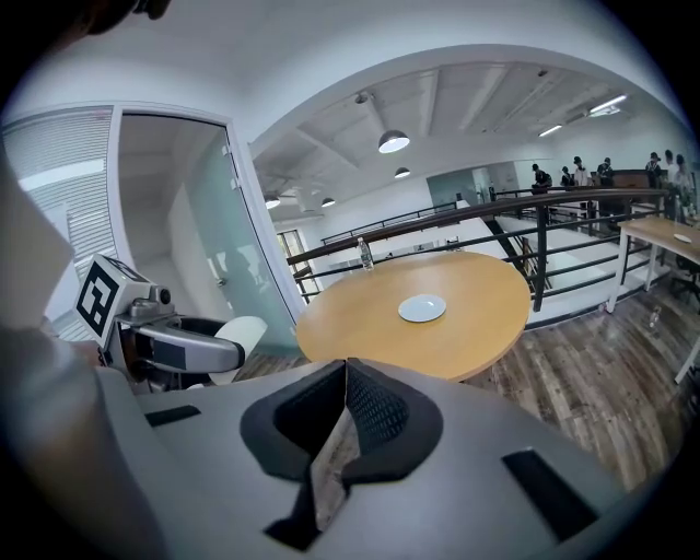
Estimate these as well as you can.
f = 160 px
**Question:** depth of the table near [438, 340]
[centimetres] Roughly is fine.
**Answer:** 37 centimetres

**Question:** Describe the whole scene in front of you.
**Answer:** A gripper with dark textured fingers faces a round wooden table that has a white plate and a clear bottle on it. To the left are a glass door and another gripper device carrying a black-and-white marker. Behind the table a dark railing borders an open area with hanging lamps, and more people-like dark figures can be seen in the background on the right.

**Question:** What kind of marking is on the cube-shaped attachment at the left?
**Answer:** A black-and-white square marker pattern

**Question:** what depth is the spot at [244, 333] at
[centimetres] Roughly is fine.
**Answer:** 14 centimetres

**Question:** Could you check if the white disc near [421, 310] is closer to the camera than 20 centimetres? Reply YES or NO.
**Answer:** NO

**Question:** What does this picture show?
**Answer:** It is a wide-angle view from a gripper in an indoor space, looking at a round wooden table beside a dark railing.

**Question:** What's the depth to the spot at [434, 175] (centimetres)? Roughly is fine.
**Answer:** 558 centimetres

